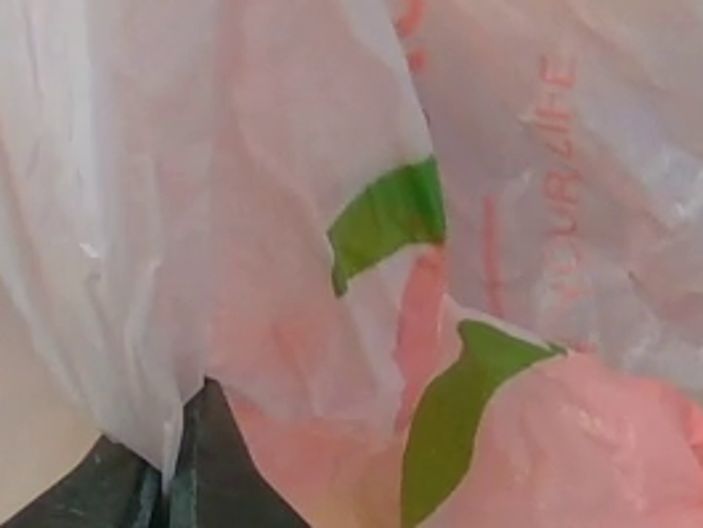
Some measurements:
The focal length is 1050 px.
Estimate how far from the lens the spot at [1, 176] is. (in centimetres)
11.1 cm.
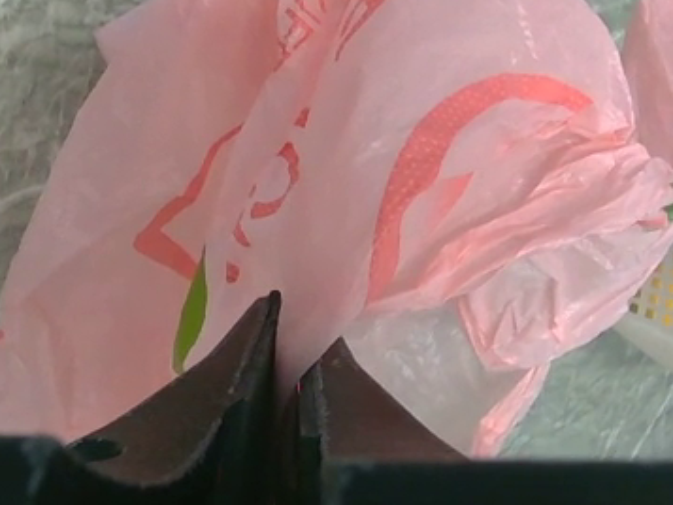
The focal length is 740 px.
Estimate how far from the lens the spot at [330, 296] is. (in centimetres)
12.8 cm.
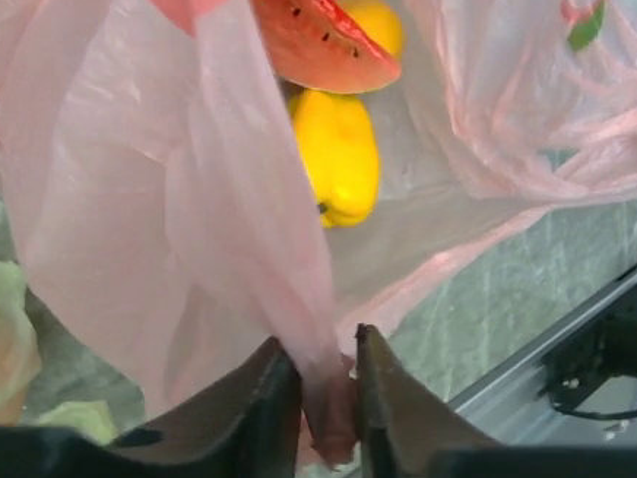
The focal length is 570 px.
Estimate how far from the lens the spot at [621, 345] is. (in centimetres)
55.9 cm.
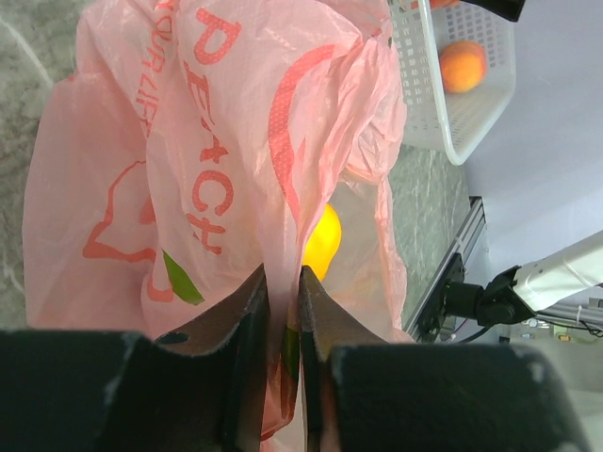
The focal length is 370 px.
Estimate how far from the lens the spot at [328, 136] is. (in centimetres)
13.9 cm.
